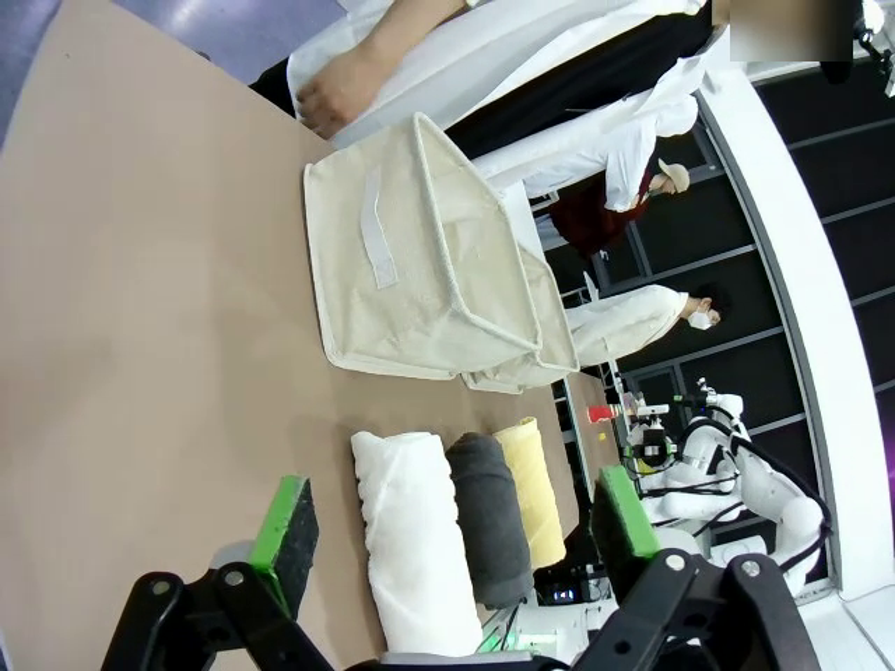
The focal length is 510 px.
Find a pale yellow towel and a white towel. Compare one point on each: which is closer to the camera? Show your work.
Pale yellow towel: at (523, 453), depth ≈ 71.0 cm
White towel: at (421, 583), depth ≈ 37.8 cm
Comparison: 37.8 < 71.0
Closer: white towel
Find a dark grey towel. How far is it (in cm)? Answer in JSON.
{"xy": [498, 558], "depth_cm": 53.3}
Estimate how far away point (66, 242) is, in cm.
23.0
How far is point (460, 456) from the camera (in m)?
0.568
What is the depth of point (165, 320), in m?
0.292
